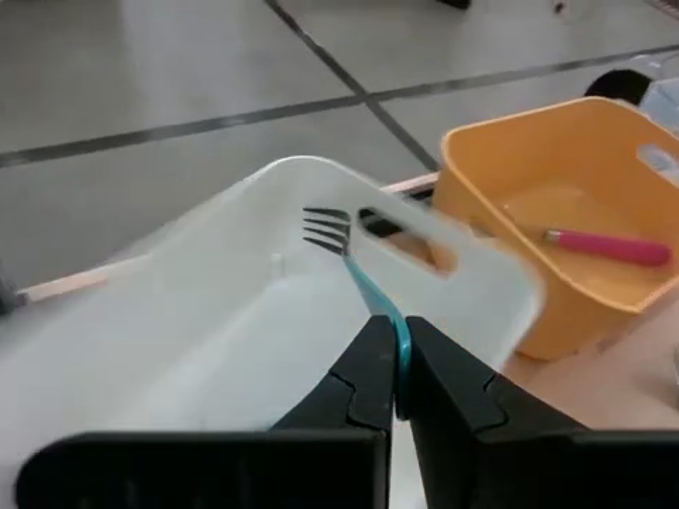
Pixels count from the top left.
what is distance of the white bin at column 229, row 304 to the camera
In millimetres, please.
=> Around 248 mm
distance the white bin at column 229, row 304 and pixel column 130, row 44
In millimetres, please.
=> Around 2243 mm
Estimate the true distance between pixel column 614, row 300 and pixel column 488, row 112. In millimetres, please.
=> Around 2127 mm
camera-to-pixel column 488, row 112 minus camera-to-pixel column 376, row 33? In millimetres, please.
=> Around -398 mm
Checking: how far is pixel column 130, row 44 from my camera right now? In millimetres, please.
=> Around 2078 mm
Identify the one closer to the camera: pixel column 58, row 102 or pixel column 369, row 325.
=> Pixel column 369, row 325
